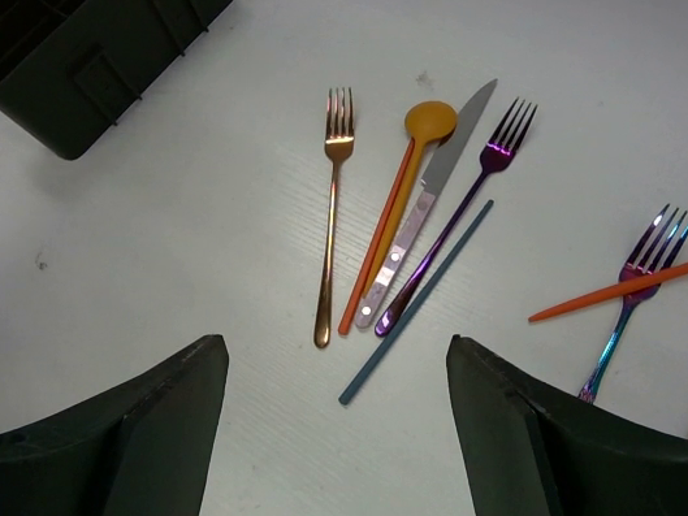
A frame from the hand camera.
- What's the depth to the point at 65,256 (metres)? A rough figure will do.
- approximately 0.42 metres
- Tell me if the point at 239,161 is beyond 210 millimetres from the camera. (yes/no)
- yes
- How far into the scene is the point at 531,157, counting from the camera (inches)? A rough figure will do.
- approximately 16 inches
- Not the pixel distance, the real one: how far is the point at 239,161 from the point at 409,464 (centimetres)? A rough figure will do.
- approximately 27 centimetres
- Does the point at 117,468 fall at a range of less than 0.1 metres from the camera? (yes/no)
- yes
